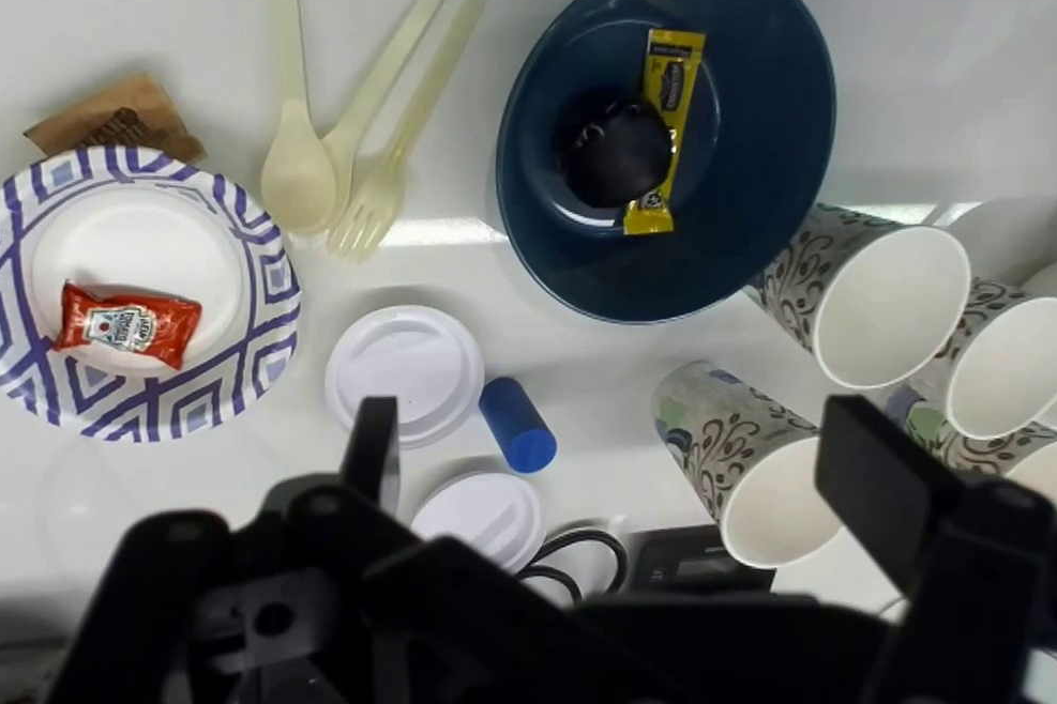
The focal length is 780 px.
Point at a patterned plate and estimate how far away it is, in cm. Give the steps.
Pixel: (263, 255)
Endpoints: (126, 147), (126, 441)
Span in pixels = 441 − 147 = 294 px
Physical span ≈ 14.6 cm
Depth = focal length × physical span ÷ span in pixels = 780 × 14.6 ÷ 294 = 38.7 cm
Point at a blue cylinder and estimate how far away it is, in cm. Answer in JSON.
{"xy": [514, 422], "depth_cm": 43.6}
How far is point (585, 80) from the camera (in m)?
0.41
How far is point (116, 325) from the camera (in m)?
0.40
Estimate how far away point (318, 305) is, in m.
0.43
